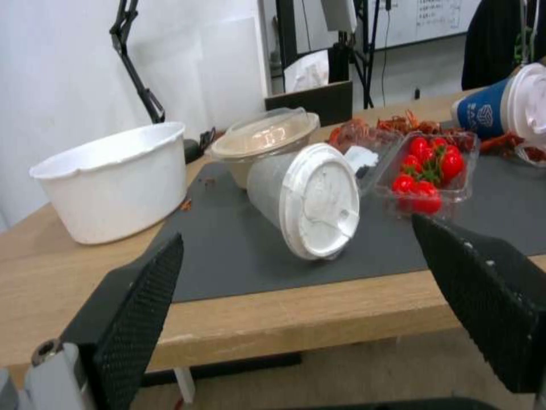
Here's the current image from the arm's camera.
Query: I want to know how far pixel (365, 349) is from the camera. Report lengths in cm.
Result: 113.8 cm
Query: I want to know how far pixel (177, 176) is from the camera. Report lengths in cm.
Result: 45.7 cm
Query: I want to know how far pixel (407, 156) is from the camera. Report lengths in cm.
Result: 42.2 cm
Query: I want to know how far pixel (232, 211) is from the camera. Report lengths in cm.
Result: 42.6 cm
